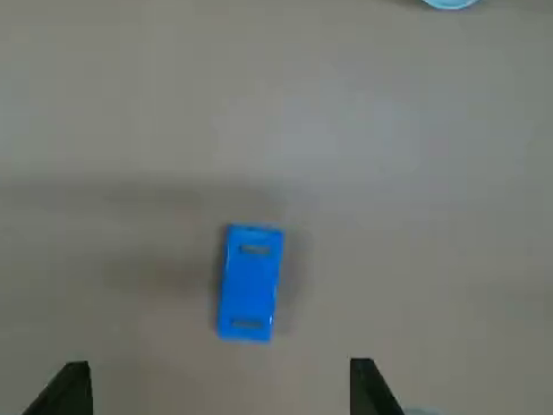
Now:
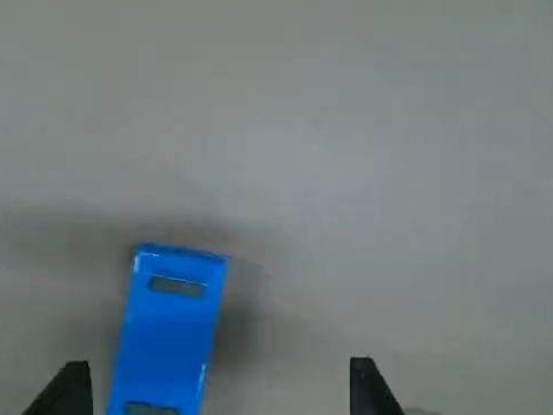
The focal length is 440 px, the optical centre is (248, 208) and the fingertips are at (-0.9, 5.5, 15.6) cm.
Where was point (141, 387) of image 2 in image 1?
[237, 309]
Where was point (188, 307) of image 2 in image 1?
[262, 263]
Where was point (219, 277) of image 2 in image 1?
[280, 244]
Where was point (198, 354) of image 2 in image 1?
[270, 292]
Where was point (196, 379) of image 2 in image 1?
[270, 306]
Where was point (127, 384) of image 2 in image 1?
[229, 307]
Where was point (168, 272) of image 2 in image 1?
[249, 243]
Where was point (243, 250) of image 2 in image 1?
[293, 218]
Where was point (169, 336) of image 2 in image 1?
[252, 280]
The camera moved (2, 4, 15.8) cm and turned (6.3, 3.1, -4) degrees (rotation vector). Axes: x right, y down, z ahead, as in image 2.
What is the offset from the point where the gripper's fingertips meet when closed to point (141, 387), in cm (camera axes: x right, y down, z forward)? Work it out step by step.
Same point in image 1: (237, 309)
Lens distortion: small
With the camera's turn undone = (237, 309) rotated by (-6.3, -3.1, 4) degrees = (203, 360)
Shift in x = 203 - 141 = 62 px
Pixels from centre = 203 - 248 = -45 px
Depth = (focal length * move right - pixels from centre * move ahead) / shift = (440 * 2 - (-45) * 15.8) / 62 = (880 - (-711)) / 62 = 1591 / 62 = 25.7 cm
Right of the camera = (x - centre x) * depth / focal length = (141 - 248) * 25.7 / 440 = -6.2 cm
Down from the camera = (y - centre y) * depth / focal length = (387 - 208) * 25.7 / 440 = 10.5 cm
From the fingertips = (right, down, depth) - fingertips = (-6.2, 10.5, 25.7) - (-0.9, 5.5, 15.6) = (-5.3, 5.0, 10.1) cm
Would closing now pinch that exact spot? no
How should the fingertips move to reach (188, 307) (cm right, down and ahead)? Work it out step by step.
Same point in image 1: (262, 263)
Lens distortion: small
With the camera's turn undone = (262, 263) rotated by (-6.3, -3.1, 4) degrees = (233, 313)
Shift in x = 233 - 188 = 45 px
Pixels from centre = 233 - 248 = -15 px
Depth = (focal length * move right - pixels from centre * move ahead) / shift = (440 * 2 - (-15) * 15.8) / 45 = (880 - (-237)) / 45 = 1117 / 45 = 24.8 cm
Right of the camera = (x - centre x) * depth / focal length = (188 - 248) * 24.8 / 440 = -3.4 cm
Down from the camera = (y - centre y) * depth / focal length = (307 - 208) * 24.8 / 440 = 5.6 cm
From the fingertips = (right, down, depth) - fingertips = (-3.4, 5.6, 24.8) - (-0.9, 5.5, 15.6) = (-2.5, 0.1, 9.2) cm
Would closing now pinch that exact spot? no
